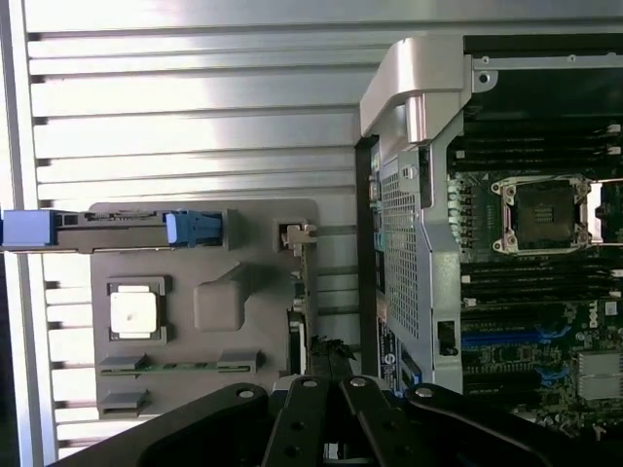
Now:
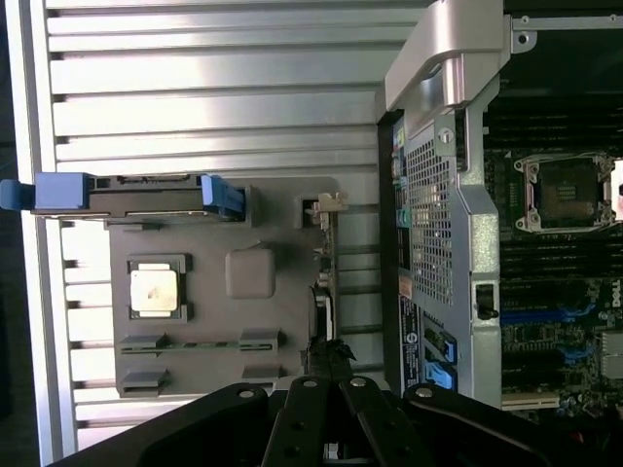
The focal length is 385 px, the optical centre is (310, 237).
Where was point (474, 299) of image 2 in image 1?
[436, 335]
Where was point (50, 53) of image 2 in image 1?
[30, 77]
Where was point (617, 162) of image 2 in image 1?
[593, 185]
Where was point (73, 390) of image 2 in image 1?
[54, 410]
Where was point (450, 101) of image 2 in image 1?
[413, 139]
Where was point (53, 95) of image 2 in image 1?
[33, 118]
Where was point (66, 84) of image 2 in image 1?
[47, 106]
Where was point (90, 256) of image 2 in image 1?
[71, 277]
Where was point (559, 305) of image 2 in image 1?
[536, 326]
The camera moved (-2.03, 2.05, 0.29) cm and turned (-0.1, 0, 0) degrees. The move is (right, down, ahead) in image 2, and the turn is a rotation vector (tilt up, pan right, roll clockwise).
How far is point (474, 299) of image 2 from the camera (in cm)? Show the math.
In image 1: (436, 335)
Lens distortion: small
Without the rotation = (436, 335) rotated by (0.1, 0, 0) degrees = (436, 334)
Parallax in x = 436 − 474 = -38 px
Pixels from centre = 436 − 310 = 126 px
Depth = (focal length × move right − pixels from centre × move ahead) / parallax = (385 × (-2.03) − 126 × 0.29) / (-38) = (-781.55 − 36.54) / (-38) = -818.09 / (-38) = 21.5 cm
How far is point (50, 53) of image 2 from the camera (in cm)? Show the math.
In image 1: (30, 77)
Lens distortion: small
Without the rotation = (30, 77) rotated by (0.1, 0, 0) degrees = (30, 76)
Parallax in y = 76 − 53 = 23 px
Pixels from centre = 76 − 237 = -161 px
Depth = (focal length × move down − pixels from centre × move ahead) / parallax = (385 × 2.05 − (-161) × 0.29) / 23 = (789.25 − (-46.69)) / 23 = 835.94 / 23 = 36.3 cm
